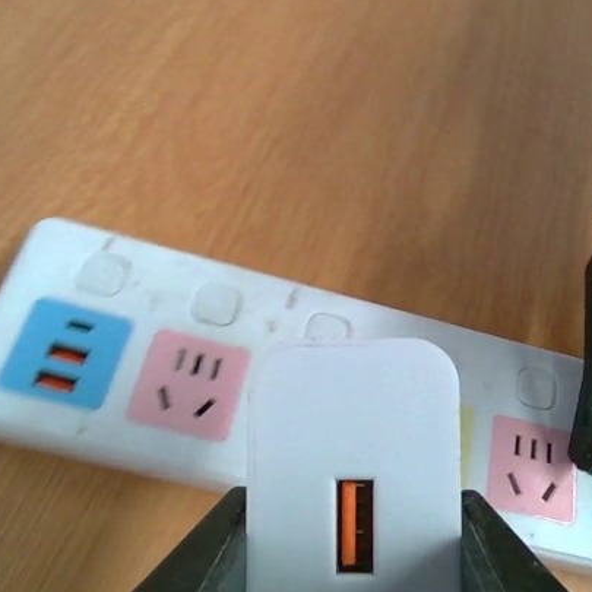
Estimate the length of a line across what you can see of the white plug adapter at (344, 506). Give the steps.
Real size: about 2.8 cm
Edges: (247, 506), (459, 506)
Apparent size = 459 - 247 = 212 px
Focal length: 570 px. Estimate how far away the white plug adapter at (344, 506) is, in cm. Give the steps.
Depth = focal length * real size / apparent size = 570 * 2.8 / 212 = 7.5 cm
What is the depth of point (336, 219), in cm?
26.7
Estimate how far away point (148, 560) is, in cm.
19.7
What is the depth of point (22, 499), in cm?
19.7
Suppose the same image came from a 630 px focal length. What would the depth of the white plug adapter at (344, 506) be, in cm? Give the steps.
Depth = focal length * real size / apparent size = 630 * 2.8 / 212 = 8.3 cm
